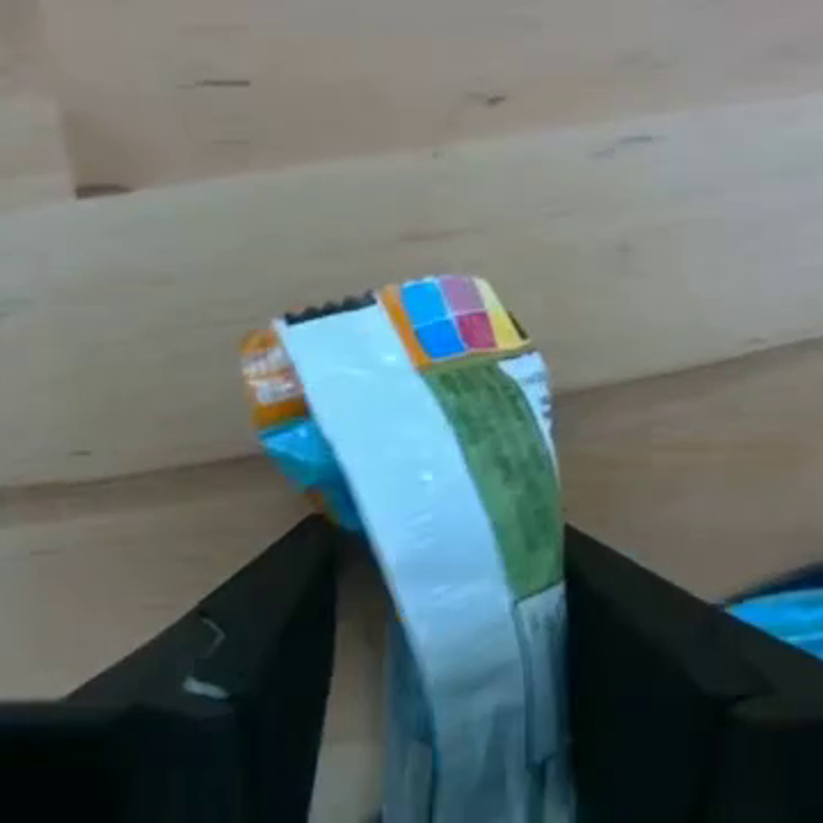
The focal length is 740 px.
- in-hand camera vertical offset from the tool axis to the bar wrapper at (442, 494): Up: 0.018 m.
